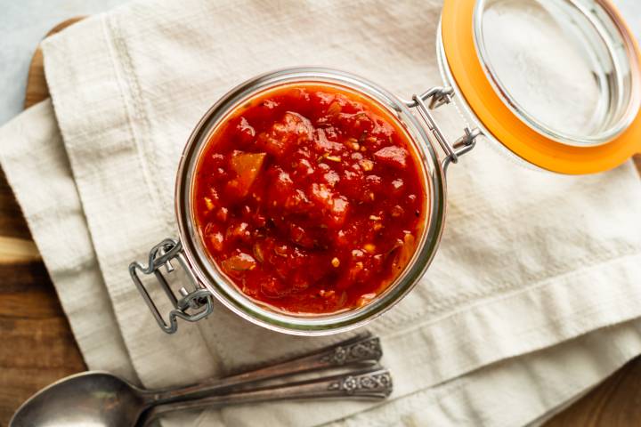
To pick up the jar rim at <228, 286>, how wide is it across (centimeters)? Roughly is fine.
10
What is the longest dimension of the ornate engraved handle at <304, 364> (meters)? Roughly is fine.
0.10
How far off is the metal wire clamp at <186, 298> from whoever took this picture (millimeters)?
332
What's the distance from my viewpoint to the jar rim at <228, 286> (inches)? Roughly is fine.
13
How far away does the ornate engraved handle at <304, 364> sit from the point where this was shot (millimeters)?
374
